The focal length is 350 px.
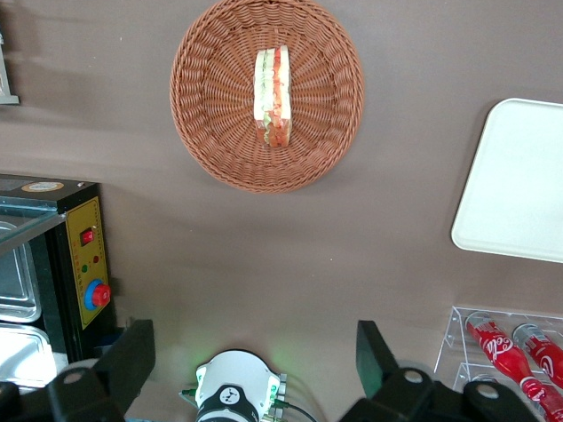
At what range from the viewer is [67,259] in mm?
564

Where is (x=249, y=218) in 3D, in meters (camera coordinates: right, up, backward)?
(-0.060, -0.015, -0.643)

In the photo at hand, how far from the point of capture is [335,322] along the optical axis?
0.70m

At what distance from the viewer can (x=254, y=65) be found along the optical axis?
53.9 cm

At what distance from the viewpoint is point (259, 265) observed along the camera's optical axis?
2.209 feet

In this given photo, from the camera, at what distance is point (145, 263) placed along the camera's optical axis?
2.267ft

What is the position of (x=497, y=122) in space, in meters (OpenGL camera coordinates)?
(0.351, 0.144, -0.554)

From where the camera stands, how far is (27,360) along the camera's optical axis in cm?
63.9

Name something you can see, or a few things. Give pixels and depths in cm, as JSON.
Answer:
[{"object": "basket", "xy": [210, 104], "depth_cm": 56.9}, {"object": "sandwich", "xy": [272, 85], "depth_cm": 47.7}]

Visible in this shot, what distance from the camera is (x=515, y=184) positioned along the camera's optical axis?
0.58 m

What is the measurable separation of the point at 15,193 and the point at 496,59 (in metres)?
0.78

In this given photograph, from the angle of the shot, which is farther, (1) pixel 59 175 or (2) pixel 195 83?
(1) pixel 59 175

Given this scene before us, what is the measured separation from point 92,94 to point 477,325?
0.81 meters

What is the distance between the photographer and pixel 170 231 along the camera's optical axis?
663mm

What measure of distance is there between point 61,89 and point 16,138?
13.2 centimetres

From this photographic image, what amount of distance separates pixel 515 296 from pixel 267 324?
0.49 m

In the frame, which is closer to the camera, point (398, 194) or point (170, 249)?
point (398, 194)
